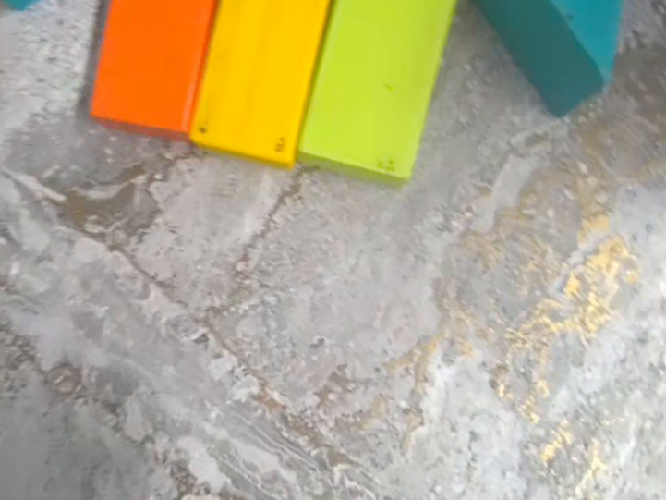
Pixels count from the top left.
1. From where this photo was taken, how far away is point (229, 88) (cm)?
16.6 cm
2. How much distance separates the camera from point (44, 420) (cm)?
17.1 cm
3. Point (229, 468) — depth (cm)?
17.2 cm
4. how far away is point (0, 239) from the camera in this shot
In cm, please.
17.3 cm
5. Measure the straight-line distance from point (0, 239) to point (229, 88). In cm, please.
8.2 cm
6. Depth of point (316, 269) from the viewer (cm)?
17.7 cm
